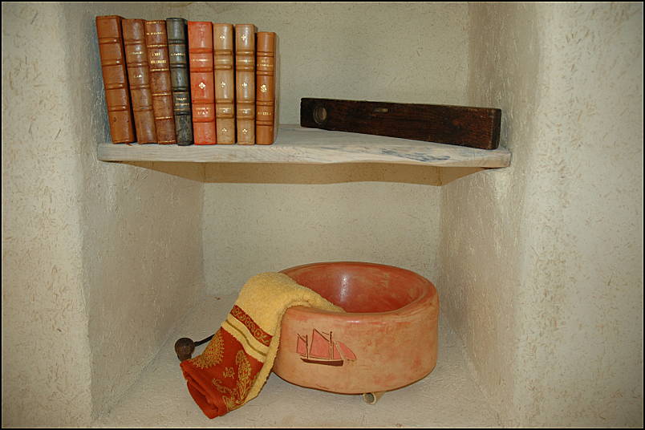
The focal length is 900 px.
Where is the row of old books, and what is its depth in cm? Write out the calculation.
Pixel: (187, 81)
Edge pixels: (102, 68), (275, 97)
Size in pixels = sqrt((275 - 102)^2 + (97 - 68)^2) = 175 px
Real size: about 24.8 cm
Distance = focal length * real size / size in pixels = 900 * 24.8 / 175 = 127.5 cm
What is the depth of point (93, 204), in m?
1.271
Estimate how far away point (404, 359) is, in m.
1.336
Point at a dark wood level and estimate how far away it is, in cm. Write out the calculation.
Pixel: (406, 120)
Edge pixels: (300, 111), (499, 128)
Size in pixels = sqrt((499 - 300)^2 + (128 - 111)^2) = 200 px
Real size: about 30.4 cm
Distance = focal length * real size / size in pixels = 900 * 30.4 / 200 = 136.8 cm
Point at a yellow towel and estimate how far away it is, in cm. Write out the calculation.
Pixel: (245, 344)
Edge pixels: (200, 407), (292, 280)
Size in pixels = sqrt((292 - 200)^2 + (407 - 280)^2) = 157 px
Real size: about 23.4 cm
Distance = focal length * real size / size in pixels = 900 * 23.4 / 157 = 134.1 cm
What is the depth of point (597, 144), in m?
1.174
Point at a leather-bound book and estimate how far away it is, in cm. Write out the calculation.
Pixel: (115, 78)
Edge pixels: (107, 15), (123, 142)
Size in pixels = sqrt((123 - 107)^2 + (142 - 15)^2) = 128 px
Real size: about 18.0 cm
Distance = focal length * real size / size in pixels = 900 * 18.0 / 128 = 126.6 cm
